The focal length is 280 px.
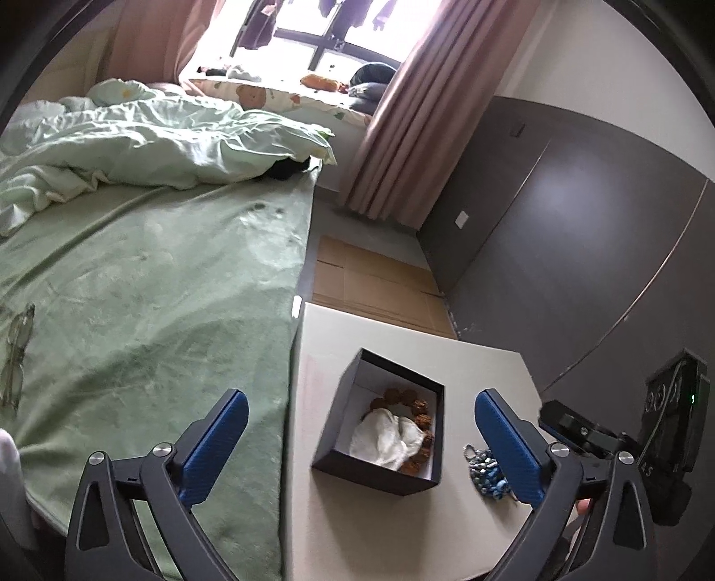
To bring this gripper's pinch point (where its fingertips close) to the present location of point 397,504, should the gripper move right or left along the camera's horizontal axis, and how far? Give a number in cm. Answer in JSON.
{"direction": "right", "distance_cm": 3.7}

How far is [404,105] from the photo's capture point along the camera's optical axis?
1167mm

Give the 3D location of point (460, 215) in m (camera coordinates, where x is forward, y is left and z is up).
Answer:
(1.394, -0.561, 0.534)

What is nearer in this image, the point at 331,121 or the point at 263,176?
the point at 263,176

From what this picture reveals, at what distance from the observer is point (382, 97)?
119.0 cm

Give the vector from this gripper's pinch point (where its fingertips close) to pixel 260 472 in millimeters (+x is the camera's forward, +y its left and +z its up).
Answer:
(67, 85, -104)

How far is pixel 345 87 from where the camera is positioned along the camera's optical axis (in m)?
1.641

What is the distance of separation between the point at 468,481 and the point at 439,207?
165.2 cm

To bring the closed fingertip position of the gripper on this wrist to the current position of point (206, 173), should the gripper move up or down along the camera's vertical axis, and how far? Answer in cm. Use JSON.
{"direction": "up", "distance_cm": 32.6}

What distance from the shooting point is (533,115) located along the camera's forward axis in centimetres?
87.8

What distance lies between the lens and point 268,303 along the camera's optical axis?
1.119ft

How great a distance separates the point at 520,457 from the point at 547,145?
4.279 ft

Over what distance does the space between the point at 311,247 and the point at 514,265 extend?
0.910 meters

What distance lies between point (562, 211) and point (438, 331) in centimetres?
73.8

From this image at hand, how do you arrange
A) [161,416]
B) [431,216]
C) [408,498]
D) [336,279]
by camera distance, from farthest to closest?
[431,216], [336,279], [408,498], [161,416]

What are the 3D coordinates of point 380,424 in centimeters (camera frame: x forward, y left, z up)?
(24.4, -2.0, -10.7)

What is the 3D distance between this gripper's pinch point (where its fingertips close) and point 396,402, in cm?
16.2

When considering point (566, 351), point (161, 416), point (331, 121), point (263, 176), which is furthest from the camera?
point (331, 121)

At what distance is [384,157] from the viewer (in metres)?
1.384

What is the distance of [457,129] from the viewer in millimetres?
1278

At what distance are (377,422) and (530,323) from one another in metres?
0.837

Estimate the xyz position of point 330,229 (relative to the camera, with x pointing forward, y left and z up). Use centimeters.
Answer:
(147.2, 16.2, 45.5)

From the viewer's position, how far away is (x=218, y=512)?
15.4cm

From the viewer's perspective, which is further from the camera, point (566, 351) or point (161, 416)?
point (566, 351)

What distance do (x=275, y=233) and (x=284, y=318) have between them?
0.201 metres

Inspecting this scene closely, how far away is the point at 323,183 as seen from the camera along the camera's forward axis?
5.307 feet

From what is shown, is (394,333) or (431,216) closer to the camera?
(394,333)
